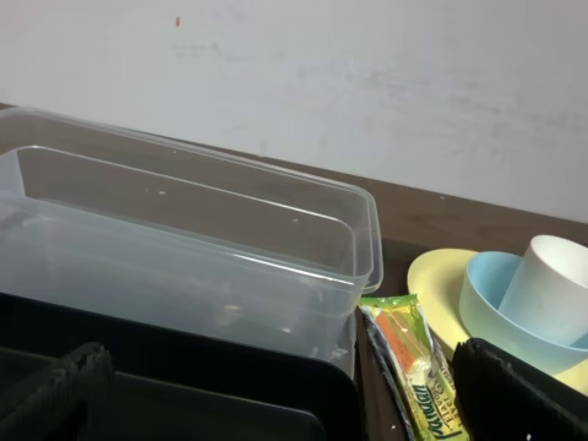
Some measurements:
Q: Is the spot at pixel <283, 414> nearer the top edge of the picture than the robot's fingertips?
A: No.
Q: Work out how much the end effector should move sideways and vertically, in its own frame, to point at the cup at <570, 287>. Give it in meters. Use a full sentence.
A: To center the cup at <570, 287> on the tool axis, the gripper moves 0.212 m to the right and 0.098 m down.
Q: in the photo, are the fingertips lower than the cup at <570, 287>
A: Yes.
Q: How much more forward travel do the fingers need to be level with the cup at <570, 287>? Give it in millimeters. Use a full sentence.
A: Along the gripper's pointing direction, the cup at <570, 287> lies ahead of the fingertips by 167 mm.
